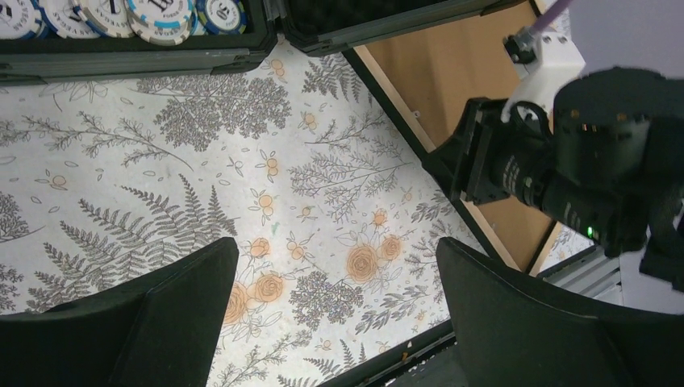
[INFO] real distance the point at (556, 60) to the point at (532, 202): 11.3 cm.
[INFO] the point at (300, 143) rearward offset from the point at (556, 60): 7.6 cm.
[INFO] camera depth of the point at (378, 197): 39.2 cm.
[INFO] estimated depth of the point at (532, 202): 27.8 cm.
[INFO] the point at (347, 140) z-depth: 37.2 cm.
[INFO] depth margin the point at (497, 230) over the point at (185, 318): 37.5 cm.
